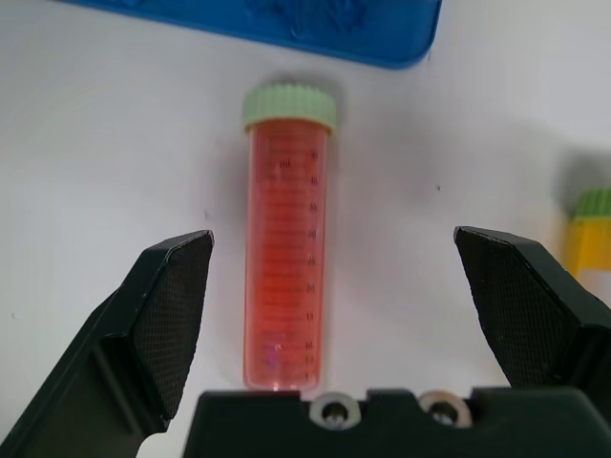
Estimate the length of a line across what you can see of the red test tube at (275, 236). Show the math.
Real size ≈ 2.8 cm
Edge pixels: (246, 236), (325, 236)
Size in pixels = 325 - 246 = 79 px
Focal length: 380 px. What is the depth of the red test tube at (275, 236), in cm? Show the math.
Distance = focal length · real size / size in pixels = 380 · 2.8 / 79 = 13.5 cm
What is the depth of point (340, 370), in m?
0.150
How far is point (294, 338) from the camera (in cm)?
13.1
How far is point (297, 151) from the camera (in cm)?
13.1
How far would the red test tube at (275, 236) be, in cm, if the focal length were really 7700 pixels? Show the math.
Distance = focal length · real size / size in pixels = 7700 · 2.8 / 79 = 272.9 cm
